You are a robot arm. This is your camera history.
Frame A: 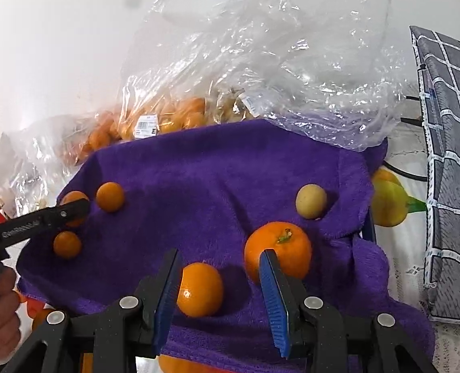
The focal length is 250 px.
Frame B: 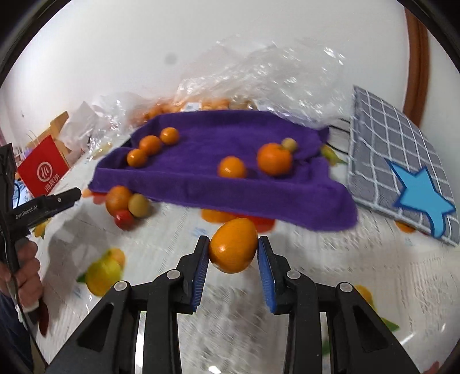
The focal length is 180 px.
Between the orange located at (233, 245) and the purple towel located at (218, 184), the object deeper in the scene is the purple towel.
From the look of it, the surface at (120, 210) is eighteen centimetres from the camera.
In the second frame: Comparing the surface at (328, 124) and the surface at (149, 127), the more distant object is the surface at (149, 127).
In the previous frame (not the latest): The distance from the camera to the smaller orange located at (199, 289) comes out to fourteen centimetres.
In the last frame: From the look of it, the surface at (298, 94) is twenty-nine centimetres from the camera.
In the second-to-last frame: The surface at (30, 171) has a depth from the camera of thirty-five centimetres.
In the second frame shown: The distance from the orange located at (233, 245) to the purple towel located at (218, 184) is eight centimetres.
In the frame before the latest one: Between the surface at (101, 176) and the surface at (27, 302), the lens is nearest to the surface at (27, 302).
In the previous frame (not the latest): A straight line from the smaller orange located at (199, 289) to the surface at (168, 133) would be twenty centimetres long.
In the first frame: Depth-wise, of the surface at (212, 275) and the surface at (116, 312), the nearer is the surface at (116, 312).
